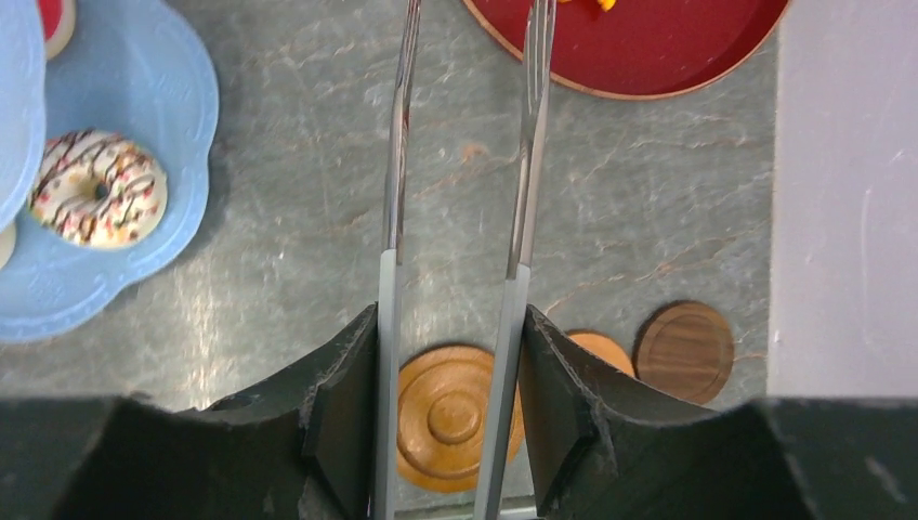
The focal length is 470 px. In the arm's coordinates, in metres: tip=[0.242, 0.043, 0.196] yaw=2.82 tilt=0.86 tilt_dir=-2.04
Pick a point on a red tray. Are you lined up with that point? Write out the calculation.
Red tray: pixel (645, 51)
Spot straight below the gripper: (408, 273)
Offset right in the image: about 0.180 m
Offset up in the image: about 0.169 m
Image right, in the arm's axes = (cos(yaw), sin(yaw)) = (cos(2.82), sin(2.82)) = (-0.949, 0.316)
Image up, in the arm's axes = (-sin(yaw), cos(yaw)) = (-0.316, -0.949)
Move = offset right * image right + offset up * image up = 0.180 * (-0.949, 0.316) + 0.169 * (-0.316, -0.949) = (-0.224, -0.104) m
New position = tip + move = (0.242, 0.043) + (-0.224, -0.104) = (0.018, -0.061) m
Distance to move = sqrt((-0.224)^2 + (-0.104)^2) = 0.247 m
Lined up (within 0.02 m)? 0.247 >= 0.02, so no
